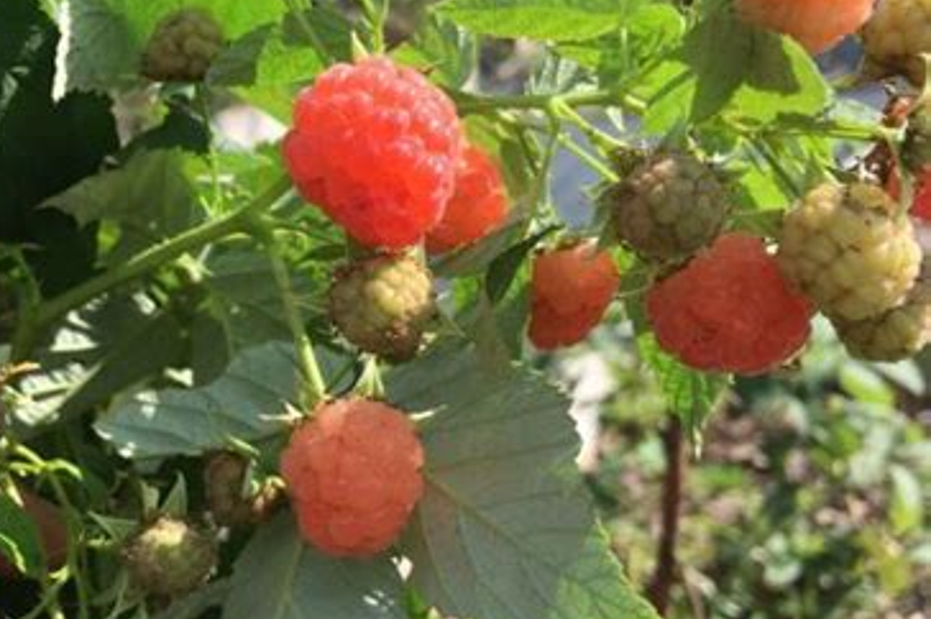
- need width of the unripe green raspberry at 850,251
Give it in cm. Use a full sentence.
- Measured across, the unripe green raspberry at 850,251 comes to 1.6 centimeters.
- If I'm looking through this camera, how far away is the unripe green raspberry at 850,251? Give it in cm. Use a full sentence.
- Measured from the camera, the unripe green raspberry at 850,251 is 30.8 centimeters away.
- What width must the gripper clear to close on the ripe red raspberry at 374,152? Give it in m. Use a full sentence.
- The width of the ripe red raspberry at 374,152 is 0.020 meters.
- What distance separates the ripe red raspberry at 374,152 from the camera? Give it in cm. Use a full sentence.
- Seen from the camera, the ripe red raspberry at 374,152 lies at a depth of 30.8 centimeters.
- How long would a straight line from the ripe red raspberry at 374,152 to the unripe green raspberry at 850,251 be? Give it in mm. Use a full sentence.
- The unripe green raspberry at 850,251 lies at a distance from the ripe red raspberry at 374,152 of about 54 millimeters.
